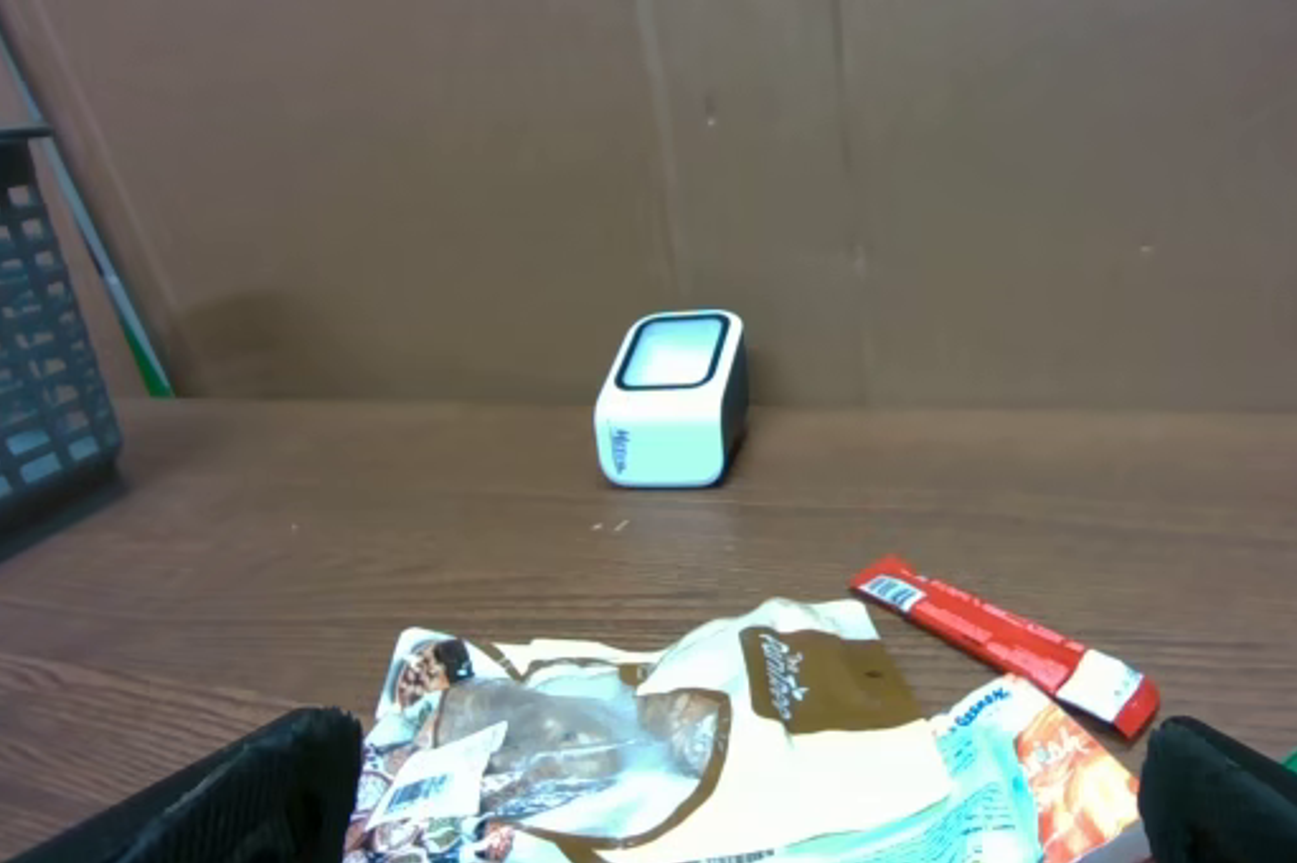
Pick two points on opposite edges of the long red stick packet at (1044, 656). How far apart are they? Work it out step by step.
True size ≈ 15.4 cm
Opposite edges: (874, 565), (1152, 714)
Size in the image = √((1152 − 874)² + (714 − 565)²) = 315 px
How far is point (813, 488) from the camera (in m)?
0.55
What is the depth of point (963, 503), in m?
0.50
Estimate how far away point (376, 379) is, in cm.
85.2
